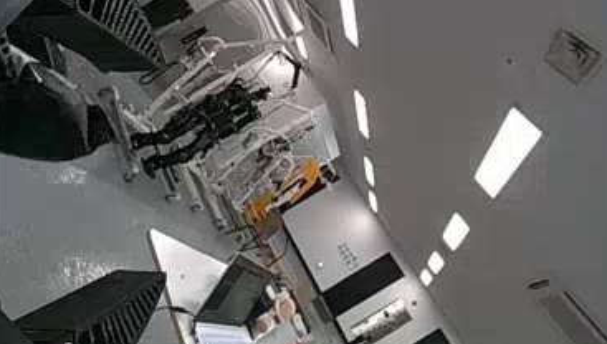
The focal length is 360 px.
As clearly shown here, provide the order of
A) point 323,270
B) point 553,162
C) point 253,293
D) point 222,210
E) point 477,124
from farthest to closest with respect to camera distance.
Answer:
point 323,270
point 222,210
point 477,124
point 553,162
point 253,293

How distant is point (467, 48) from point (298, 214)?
6951 mm

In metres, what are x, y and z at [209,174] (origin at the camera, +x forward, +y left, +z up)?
(5.218, 1.378, -0.037)

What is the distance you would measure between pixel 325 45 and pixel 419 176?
8.556 feet

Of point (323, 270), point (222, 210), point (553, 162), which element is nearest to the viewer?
point (553, 162)

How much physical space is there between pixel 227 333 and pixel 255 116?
8.212 feet

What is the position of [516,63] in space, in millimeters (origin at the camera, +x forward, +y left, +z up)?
(2298, -1361, 693)

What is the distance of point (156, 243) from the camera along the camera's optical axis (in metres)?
1.102

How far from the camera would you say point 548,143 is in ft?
8.014

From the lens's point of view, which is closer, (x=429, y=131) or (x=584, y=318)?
(x=584, y=318)

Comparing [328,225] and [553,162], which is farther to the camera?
[328,225]

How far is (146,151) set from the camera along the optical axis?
356.9 centimetres

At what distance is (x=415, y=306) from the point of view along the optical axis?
858.5 cm

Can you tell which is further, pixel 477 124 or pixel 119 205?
pixel 477 124

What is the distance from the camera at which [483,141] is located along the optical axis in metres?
3.172

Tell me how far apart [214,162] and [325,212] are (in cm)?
437.3

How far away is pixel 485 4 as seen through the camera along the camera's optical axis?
2.251m

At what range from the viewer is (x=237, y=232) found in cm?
516.9

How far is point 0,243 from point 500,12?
287.9 cm

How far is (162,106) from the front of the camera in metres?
4.251

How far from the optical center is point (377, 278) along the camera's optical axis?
8.753m

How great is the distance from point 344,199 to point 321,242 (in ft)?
4.036

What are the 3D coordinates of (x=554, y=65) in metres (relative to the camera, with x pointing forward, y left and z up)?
(2.003, -1.397, 0.594)
